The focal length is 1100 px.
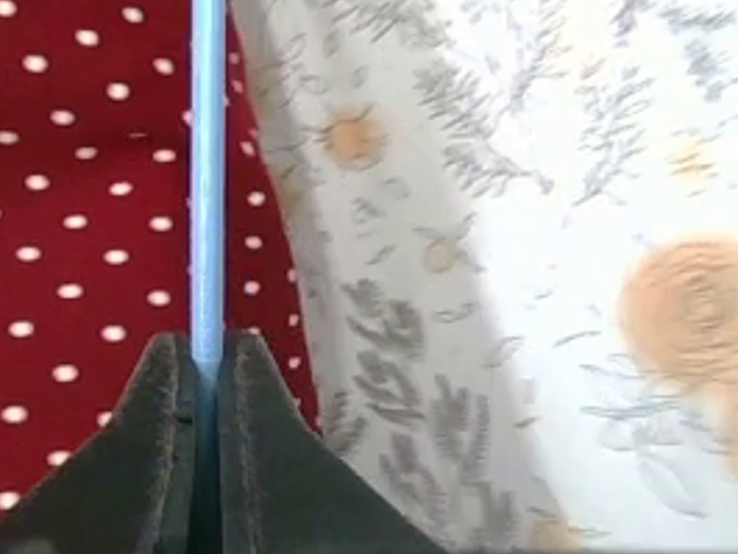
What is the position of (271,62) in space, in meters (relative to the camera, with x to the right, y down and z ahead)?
(-0.033, -0.072, 0.365)

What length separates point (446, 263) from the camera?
0.342 meters

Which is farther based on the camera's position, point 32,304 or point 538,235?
point 538,235

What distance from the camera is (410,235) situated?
346 millimetres

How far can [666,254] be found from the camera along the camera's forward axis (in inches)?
12.81

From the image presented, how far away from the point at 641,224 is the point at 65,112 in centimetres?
17.2

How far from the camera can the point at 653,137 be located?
331 mm

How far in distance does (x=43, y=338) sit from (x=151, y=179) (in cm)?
4.6

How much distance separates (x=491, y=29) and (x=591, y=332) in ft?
0.323

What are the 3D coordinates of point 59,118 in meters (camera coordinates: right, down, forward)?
(-0.070, -0.036, 0.242)

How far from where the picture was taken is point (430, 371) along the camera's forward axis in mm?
339

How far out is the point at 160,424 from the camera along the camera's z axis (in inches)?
4.19

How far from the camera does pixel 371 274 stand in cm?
34.8

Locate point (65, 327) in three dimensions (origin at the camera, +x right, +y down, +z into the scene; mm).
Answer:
(-65, 11, 228)

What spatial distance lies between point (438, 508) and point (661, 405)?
0.070m

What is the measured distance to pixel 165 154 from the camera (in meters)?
0.250

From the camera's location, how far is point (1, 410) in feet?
0.712

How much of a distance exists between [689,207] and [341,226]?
0.103 m

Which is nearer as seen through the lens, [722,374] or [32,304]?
[32,304]

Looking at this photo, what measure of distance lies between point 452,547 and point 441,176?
0.111 m
